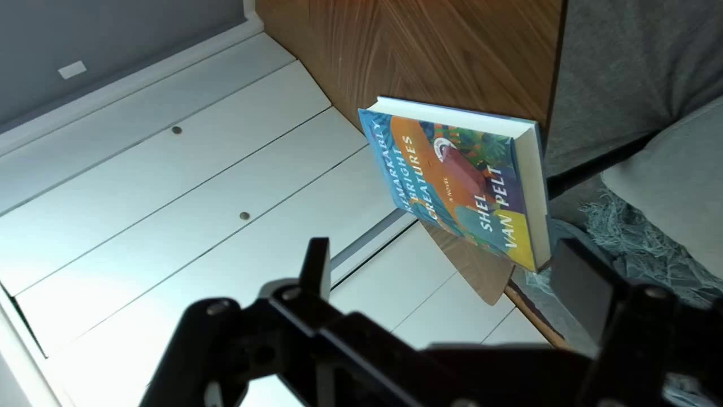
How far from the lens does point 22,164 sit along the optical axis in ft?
7.559

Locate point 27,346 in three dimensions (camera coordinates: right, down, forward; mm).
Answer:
(-1550, 644, 1909)

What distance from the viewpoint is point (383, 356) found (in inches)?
3.33

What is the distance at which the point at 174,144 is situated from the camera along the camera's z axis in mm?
2536

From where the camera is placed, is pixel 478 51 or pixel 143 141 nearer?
pixel 478 51

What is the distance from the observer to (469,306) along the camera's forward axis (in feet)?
8.327

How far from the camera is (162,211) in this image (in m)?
2.354

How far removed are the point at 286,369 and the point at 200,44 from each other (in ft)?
10.509

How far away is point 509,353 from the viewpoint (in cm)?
9.5

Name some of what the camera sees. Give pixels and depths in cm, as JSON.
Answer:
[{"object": "teal cloth", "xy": [627, 237], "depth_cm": 83.3}, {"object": "book", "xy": [452, 176], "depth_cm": 41.9}]

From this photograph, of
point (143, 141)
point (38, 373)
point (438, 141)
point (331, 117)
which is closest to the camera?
point (438, 141)

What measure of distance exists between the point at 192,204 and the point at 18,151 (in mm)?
986

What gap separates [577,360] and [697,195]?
0.661 metres

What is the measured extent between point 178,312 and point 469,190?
211.9cm

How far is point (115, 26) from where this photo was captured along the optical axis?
230.2 cm

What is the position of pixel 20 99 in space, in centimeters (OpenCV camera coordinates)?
(-188.0, -58.2, 226.9)

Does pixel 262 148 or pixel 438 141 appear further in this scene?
pixel 262 148

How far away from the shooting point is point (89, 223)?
224.6 centimetres
